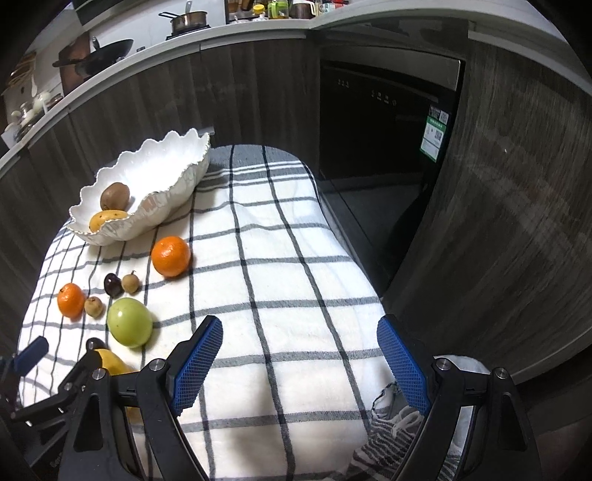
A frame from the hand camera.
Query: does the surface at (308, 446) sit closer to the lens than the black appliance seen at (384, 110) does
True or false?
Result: true
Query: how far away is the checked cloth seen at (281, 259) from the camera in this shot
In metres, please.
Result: 0.242 m
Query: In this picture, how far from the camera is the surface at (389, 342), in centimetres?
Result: 9.7 cm
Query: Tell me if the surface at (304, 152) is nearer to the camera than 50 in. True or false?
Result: true
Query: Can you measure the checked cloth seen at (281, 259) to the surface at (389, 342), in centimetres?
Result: 16.2 cm
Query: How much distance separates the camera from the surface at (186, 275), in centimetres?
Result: 23.2 cm
